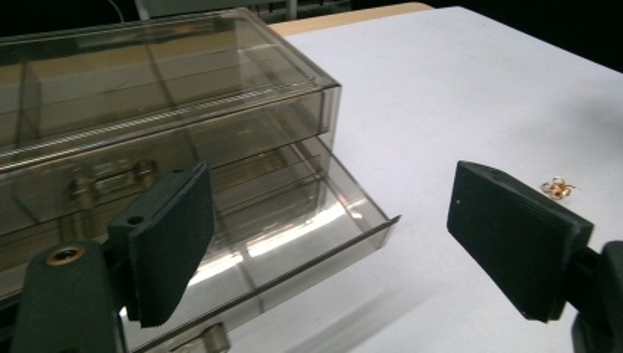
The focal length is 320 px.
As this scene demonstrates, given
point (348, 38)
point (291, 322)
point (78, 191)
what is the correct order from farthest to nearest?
1. point (348, 38)
2. point (291, 322)
3. point (78, 191)

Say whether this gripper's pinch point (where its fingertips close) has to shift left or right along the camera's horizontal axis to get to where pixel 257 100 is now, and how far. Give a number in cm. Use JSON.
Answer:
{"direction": "left", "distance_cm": 3.7}

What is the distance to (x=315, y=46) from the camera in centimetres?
43.6

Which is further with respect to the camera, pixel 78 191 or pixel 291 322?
pixel 291 322

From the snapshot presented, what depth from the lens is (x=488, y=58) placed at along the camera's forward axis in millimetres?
447

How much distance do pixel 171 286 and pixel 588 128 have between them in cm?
42.9

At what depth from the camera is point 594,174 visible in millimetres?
288

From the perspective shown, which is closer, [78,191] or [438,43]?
[78,191]

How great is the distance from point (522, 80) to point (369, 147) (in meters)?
0.265

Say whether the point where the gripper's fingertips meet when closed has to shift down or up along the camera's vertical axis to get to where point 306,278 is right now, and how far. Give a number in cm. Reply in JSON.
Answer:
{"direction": "down", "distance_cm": 4.7}

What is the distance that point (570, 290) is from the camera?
0.070 meters

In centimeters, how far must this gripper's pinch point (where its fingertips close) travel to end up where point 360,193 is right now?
7.6

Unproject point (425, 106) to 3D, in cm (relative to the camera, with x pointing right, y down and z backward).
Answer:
(12.4, -7.7, -34.8)

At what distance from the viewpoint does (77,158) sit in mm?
129

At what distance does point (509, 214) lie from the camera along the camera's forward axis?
0.081 meters

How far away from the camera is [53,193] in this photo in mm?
134

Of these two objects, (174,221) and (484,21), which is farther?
(484,21)

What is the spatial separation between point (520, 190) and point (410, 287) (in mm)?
139

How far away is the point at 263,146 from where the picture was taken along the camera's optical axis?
17.7cm

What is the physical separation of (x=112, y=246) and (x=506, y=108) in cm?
40.0

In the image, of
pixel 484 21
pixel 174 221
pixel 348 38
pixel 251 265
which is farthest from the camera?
pixel 484 21

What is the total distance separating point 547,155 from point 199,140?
318mm

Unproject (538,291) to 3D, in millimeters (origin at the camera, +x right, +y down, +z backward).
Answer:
(53, 27, -74)

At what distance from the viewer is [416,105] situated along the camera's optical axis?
0.350 m

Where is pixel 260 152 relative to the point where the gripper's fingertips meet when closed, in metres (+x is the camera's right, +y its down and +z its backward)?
(-0.038, -0.016, -0.068)

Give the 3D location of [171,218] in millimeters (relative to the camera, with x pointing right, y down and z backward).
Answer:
(-34, 10, -77)

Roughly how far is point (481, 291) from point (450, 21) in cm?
50.2
